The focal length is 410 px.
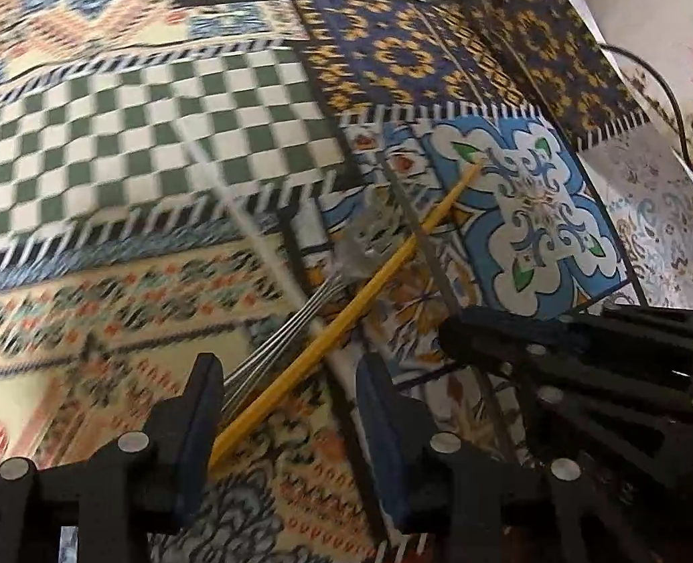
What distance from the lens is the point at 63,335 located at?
0.135 meters

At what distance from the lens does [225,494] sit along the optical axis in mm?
136

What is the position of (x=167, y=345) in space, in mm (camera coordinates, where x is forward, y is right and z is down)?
(148, -69, 25)

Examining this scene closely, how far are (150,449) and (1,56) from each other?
267 mm

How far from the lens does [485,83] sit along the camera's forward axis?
0.258 metres

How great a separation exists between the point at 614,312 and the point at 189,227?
18.4 centimetres

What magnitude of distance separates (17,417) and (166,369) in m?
0.069

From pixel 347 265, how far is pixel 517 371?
0.086 metres

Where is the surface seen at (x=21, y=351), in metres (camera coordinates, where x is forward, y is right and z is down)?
(0.127, -0.131, 0.031)

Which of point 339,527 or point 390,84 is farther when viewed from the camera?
point 390,84

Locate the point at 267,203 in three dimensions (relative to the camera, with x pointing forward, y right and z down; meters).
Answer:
(0.179, -0.035, -0.035)

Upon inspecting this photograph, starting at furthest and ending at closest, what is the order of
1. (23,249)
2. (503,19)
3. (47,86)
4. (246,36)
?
1. (503,19)
2. (246,36)
3. (47,86)
4. (23,249)

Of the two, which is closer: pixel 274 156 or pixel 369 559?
pixel 369 559

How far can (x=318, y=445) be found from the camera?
0.498 ft

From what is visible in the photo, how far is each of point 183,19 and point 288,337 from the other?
208 millimetres

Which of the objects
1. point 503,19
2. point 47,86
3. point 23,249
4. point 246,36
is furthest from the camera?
point 503,19

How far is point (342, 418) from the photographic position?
158mm

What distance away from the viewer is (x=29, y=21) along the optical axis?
0.544 ft

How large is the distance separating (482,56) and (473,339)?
23.3 cm

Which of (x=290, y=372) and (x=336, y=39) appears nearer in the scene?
(x=290, y=372)

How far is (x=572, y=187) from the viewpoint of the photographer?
246mm

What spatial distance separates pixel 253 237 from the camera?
168 millimetres

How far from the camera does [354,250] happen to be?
0.183m
